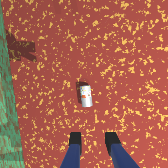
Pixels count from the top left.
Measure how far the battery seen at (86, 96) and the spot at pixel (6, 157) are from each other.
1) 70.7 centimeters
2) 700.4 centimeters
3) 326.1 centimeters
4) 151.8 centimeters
4)
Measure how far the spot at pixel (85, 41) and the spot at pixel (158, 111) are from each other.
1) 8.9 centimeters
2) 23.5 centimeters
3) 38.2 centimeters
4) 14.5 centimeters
2)
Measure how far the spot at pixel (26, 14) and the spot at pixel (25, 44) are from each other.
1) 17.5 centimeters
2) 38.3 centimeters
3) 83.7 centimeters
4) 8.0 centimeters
4)
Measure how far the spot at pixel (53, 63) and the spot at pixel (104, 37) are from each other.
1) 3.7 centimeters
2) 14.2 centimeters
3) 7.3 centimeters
2)
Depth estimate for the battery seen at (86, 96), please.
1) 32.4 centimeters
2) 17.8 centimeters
1)
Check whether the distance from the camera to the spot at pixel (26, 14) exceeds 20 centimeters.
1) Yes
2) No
1)
